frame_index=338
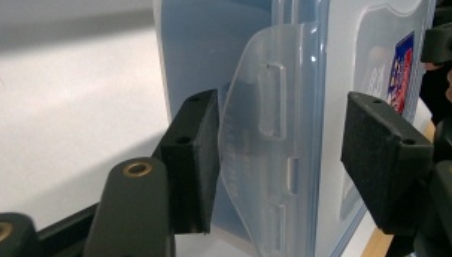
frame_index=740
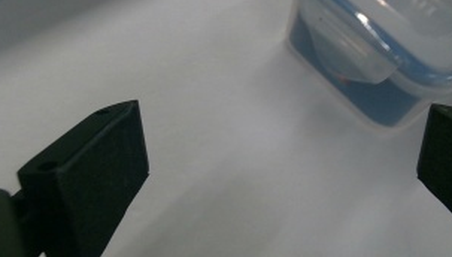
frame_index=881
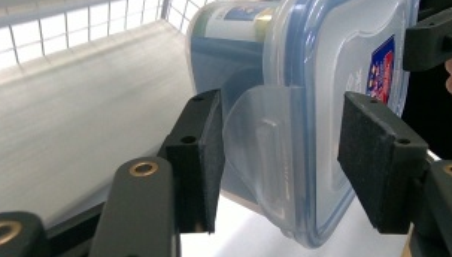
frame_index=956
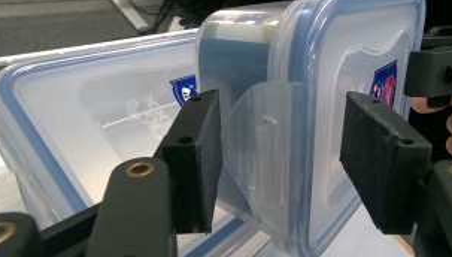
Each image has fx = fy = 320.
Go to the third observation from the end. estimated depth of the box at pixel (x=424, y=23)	122 millimetres.
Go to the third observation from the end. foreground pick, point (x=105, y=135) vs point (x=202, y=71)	Point (x=105, y=135).
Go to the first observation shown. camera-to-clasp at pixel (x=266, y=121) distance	111 millimetres.
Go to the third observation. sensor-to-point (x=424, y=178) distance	73 millimetres.
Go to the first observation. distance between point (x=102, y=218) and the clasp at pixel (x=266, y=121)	63 millimetres.
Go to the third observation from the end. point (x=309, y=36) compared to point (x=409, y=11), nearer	Point (x=409, y=11).
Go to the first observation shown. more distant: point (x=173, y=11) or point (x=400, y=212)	Point (x=173, y=11).
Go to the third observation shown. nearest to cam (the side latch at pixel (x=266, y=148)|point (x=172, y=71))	The side latch at pixel (x=266, y=148).
